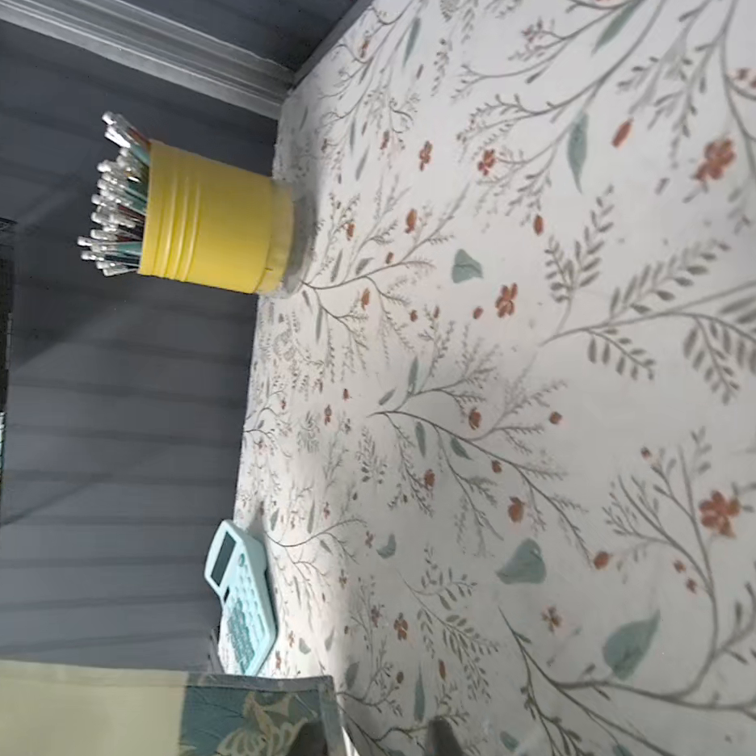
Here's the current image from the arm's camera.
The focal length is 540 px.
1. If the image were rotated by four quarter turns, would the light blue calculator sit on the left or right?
left
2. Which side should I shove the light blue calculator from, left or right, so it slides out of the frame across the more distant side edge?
left
